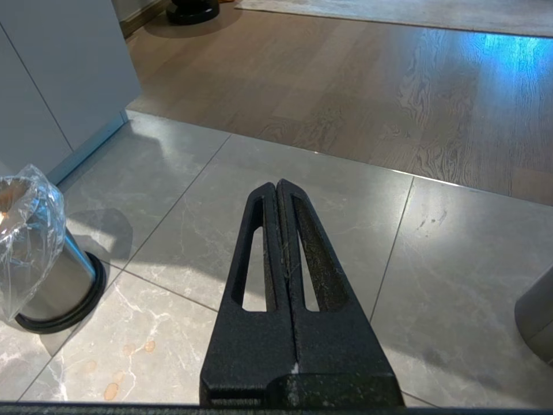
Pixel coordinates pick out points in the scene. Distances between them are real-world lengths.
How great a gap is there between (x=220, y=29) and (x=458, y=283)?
1572 millimetres

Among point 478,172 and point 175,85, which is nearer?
point 478,172

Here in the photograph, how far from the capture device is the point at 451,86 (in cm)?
138.2

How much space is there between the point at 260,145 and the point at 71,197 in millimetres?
612

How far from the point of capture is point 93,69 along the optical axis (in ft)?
3.471

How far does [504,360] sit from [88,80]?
1.246 m

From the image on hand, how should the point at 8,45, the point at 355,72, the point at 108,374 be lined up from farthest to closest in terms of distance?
1. the point at 355,72
2. the point at 8,45
3. the point at 108,374

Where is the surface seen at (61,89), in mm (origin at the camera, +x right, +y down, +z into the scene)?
(-600, -331, 984)

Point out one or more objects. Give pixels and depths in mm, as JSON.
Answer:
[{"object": "trash bin", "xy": [6, 248], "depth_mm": 615}]

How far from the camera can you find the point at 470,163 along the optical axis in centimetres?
111.2

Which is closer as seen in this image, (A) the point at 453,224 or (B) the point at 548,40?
(A) the point at 453,224

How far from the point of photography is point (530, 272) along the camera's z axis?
87.0 centimetres

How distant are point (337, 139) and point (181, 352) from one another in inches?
31.34

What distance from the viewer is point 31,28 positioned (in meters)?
0.860

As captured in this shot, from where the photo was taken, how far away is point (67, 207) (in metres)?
1.043

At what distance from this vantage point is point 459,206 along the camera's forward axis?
1.002 meters

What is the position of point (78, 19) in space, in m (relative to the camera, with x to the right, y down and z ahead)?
(-0.546, -0.518, 0.973)

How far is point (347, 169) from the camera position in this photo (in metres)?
1.114
